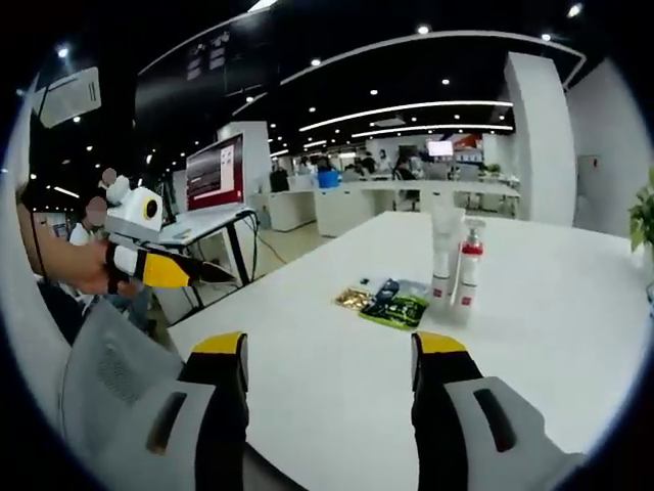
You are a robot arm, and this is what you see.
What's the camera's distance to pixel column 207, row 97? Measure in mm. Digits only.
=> 2621
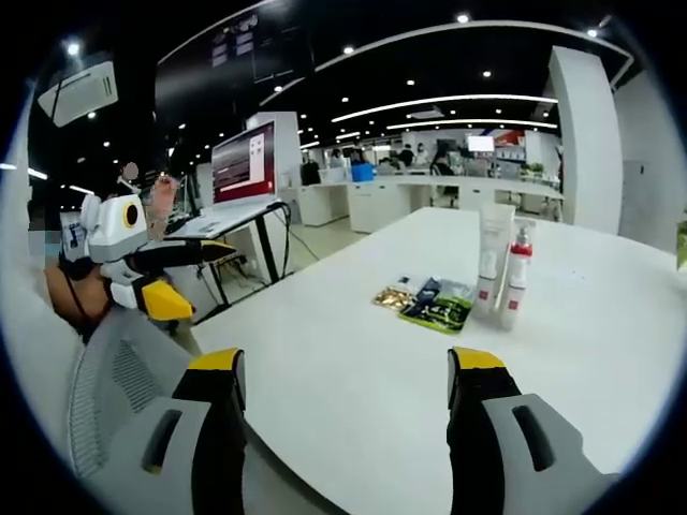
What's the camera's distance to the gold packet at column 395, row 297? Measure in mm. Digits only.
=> 437
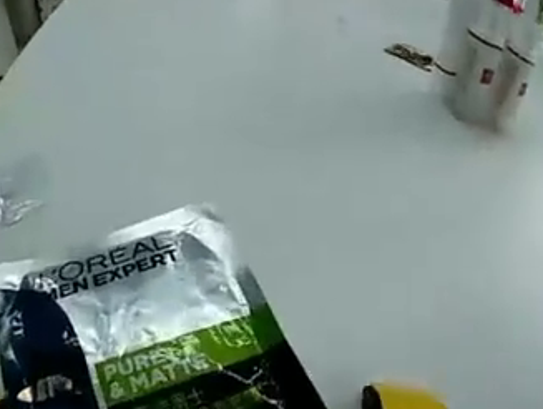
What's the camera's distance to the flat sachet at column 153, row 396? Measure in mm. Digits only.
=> 101
